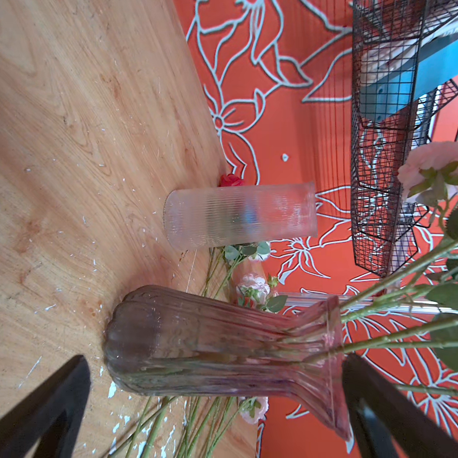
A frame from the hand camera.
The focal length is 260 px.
[request] find the forward offset of the ribbed smoky vase @ (218, 344) from the fingertips along the tool axis
Roughly is fine.
[reply] 93 millimetres
